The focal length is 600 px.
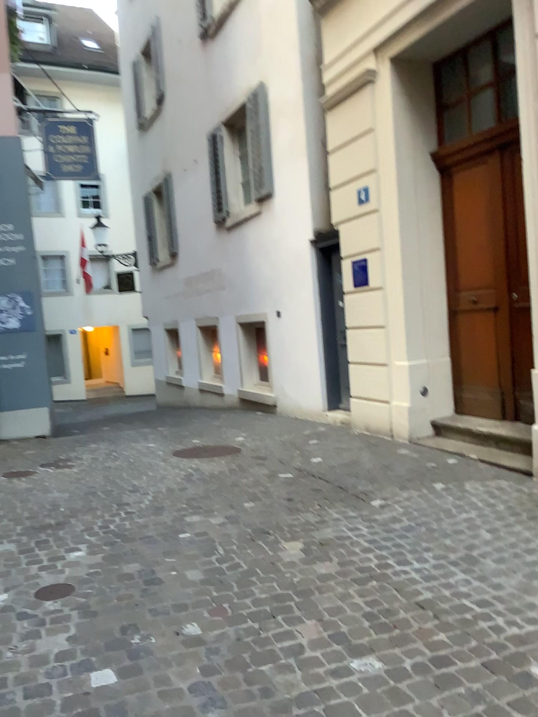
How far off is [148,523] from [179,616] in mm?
1212

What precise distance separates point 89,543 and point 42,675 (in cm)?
124

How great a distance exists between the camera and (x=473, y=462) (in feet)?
15.8

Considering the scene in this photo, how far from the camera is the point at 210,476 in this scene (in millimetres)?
4879

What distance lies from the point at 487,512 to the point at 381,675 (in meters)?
1.91

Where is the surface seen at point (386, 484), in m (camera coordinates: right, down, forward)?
(0.88, 0.99, 4.41)

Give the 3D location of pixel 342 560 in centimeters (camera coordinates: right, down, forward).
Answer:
(39, 110, 313)

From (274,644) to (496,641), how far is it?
2.85ft

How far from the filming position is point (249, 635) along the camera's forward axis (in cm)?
240

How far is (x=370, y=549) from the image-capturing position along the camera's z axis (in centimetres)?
327

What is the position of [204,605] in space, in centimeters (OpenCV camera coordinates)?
(-28, 113, 266)

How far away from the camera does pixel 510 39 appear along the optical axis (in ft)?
14.0

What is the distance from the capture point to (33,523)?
373 cm

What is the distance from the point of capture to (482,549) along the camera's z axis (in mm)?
3229

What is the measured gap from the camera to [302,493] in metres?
4.32

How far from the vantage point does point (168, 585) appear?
112 inches
